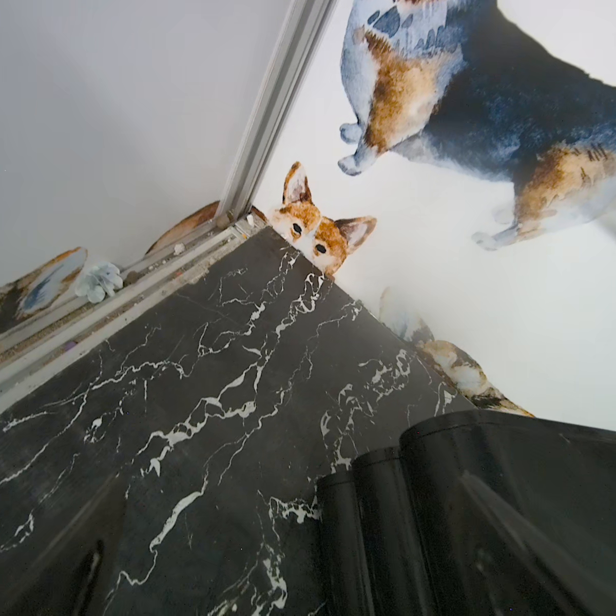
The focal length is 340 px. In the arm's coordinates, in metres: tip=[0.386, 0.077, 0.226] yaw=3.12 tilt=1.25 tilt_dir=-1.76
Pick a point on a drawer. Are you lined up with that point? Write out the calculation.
Drawer: at (554, 479)
Where the gripper would land, going straight down: (156, 584)
Error right in the image: about 0.174 m
Error up in the image: about 0.033 m
Image right, in the arm's axes = (cos(yaw), sin(yaw)) = (cos(3.12), sin(3.12)) = (-1.000, 0.022)
Image up, in the arm's axes = (-sin(yaw), cos(yaw)) = (-0.022, -1.000)
Move = error right * image right + error up * image up = 0.174 * (-1.000, 0.022) + 0.033 * (-0.022, -1.000) = (-0.175, -0.029) m
Goal = tip + move = (0.386, 0.077) + (-0.175, -0.029) = (0.211, 0.048) m
Length of the move = sqrt((-0.175)^2 + (-0.029)^2) = 0.177 m
Lined up (within 0.02 m)? 0.177 >= 0.02, so no
